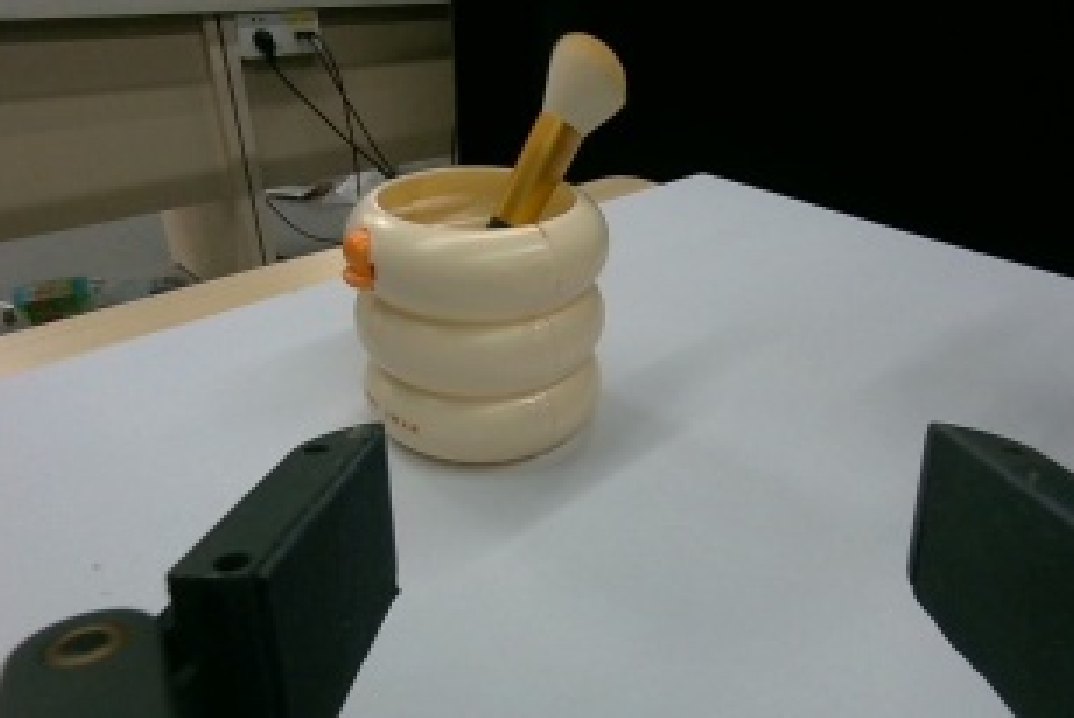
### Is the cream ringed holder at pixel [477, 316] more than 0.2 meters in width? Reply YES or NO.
NO

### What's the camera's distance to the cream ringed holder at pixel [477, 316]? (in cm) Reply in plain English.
Relative to the camera, the cream ringed holder at pixel [477, 316] sits at a depth of 27.5 centimeters.

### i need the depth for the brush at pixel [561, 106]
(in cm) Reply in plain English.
The range from the camera to the brush at pixel [561, 106] is 29.8 centimeters.

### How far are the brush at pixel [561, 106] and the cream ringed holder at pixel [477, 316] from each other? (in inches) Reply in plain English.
The Euclidean distance from the brush at pixel [561, 106] to the cream ringed holder at pixel [477, 316] measures 3.7 inches.

